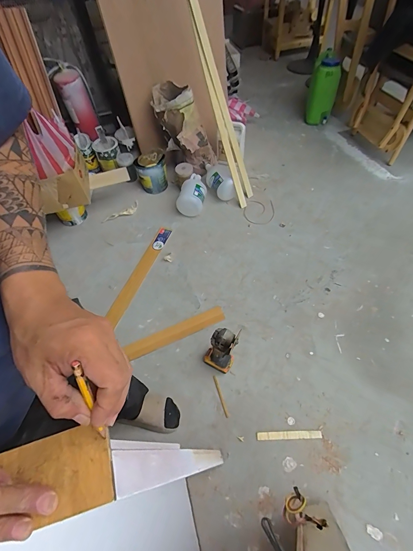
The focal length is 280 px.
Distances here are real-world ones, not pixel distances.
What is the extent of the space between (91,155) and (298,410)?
188.3cm

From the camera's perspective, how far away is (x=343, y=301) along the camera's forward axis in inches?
53.19

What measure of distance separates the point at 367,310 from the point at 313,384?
44.8 cm

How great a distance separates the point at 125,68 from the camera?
1583 mm

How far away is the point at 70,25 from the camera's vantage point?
5.430ft

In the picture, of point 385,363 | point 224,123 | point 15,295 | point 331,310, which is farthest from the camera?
point 224,123

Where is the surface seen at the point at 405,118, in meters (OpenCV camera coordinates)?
(1.257, -0.992, 1.792)

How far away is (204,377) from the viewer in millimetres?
1199

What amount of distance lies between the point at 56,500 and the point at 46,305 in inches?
6.93

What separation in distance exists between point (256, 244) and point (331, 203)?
524 millimetres

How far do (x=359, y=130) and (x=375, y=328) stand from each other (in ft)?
4.850

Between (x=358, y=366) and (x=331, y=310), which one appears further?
(x=331, y=310)

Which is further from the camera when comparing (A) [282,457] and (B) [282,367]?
(B) [282,367]

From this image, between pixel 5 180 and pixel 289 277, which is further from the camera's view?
pixel 289 277

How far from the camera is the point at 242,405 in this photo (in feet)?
3.694

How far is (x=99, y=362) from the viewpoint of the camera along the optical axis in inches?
9.61

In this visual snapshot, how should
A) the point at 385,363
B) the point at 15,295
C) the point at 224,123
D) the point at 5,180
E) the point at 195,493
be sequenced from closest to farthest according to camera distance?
the point at 15,295 → the point at 5,180 → the point at 195,493 → the point at 385,363 → the point at 224,123

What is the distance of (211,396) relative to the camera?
1151mm

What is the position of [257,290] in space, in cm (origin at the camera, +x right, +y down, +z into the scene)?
(25.2, 7.5, 140.6)

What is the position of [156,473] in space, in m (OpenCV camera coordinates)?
(-0.065, 0.259, 0.372)

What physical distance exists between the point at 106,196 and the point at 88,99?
58.8 cm

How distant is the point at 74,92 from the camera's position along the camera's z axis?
68.27 inches

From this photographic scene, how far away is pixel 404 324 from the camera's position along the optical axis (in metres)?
1.261
